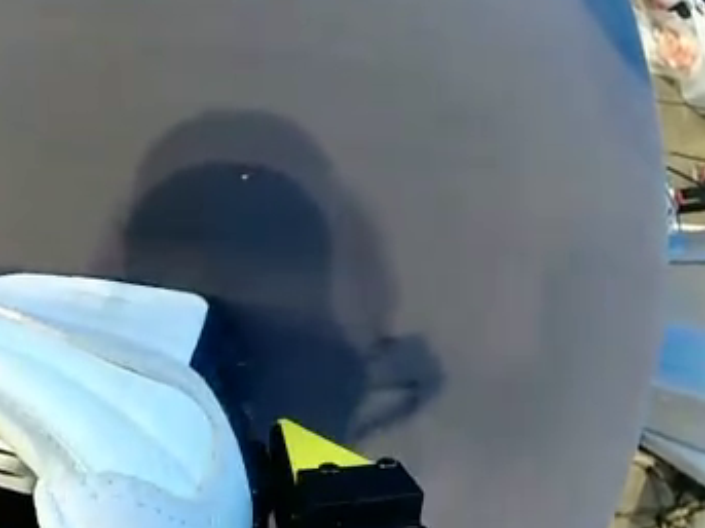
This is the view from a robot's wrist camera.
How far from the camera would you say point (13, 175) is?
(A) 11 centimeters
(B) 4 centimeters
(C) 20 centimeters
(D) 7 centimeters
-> A
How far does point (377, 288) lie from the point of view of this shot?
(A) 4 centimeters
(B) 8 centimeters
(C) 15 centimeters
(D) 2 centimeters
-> C
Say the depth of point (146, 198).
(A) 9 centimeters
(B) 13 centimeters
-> B
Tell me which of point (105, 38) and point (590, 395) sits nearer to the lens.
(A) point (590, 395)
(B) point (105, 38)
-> B
